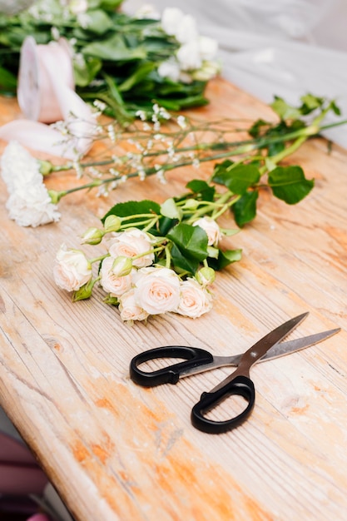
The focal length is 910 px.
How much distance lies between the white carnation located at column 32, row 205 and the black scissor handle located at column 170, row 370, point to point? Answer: Looks like 24.6 cm.
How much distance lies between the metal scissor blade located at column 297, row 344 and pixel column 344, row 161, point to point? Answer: Looks like 39.8 cm.
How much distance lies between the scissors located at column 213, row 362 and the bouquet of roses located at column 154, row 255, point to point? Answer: Looks like 12.1 cm.
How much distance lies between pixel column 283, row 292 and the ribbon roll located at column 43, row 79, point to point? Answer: Looks like 41.8 cm.
